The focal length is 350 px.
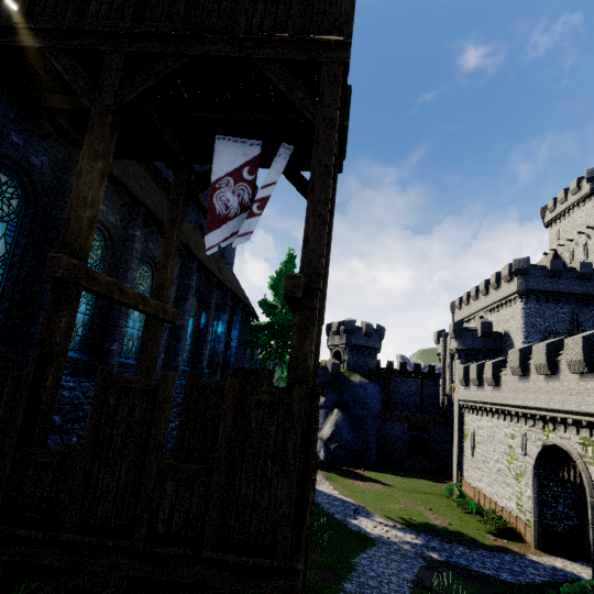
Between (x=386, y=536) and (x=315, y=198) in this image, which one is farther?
(x=386, y=536)

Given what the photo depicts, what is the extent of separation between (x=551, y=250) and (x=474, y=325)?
55.2 ft

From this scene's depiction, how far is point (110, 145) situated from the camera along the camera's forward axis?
634 centimetres

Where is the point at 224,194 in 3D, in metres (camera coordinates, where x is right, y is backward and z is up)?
(-1.70, -8.65, 2.43)

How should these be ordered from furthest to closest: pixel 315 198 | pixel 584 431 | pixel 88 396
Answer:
pixel 584 431
pixel 88 396
pixel 315 198

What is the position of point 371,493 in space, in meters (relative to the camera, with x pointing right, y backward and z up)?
(6.25, -28.43, -16.51)

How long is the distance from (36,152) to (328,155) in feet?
24.3

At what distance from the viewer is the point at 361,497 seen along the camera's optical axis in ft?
88.7

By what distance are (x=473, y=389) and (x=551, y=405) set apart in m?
11.4

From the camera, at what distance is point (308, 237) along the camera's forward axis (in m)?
5.45

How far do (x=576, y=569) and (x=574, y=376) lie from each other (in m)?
10.6

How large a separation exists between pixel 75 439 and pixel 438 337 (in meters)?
46.8

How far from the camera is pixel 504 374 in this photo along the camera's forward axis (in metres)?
25.1

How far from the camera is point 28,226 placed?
28.6 feet

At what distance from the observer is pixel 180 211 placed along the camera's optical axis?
911 cm

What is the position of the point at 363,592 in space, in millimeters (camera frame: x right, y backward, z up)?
(2397, -12001, -10637)

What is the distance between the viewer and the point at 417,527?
21812mm

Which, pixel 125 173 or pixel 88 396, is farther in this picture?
pixel 125 173

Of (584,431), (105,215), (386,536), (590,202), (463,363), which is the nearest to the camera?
(105,215)

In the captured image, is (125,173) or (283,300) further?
(283,300)

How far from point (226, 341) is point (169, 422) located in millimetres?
9596

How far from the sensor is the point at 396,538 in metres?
19.9

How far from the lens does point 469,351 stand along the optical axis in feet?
133
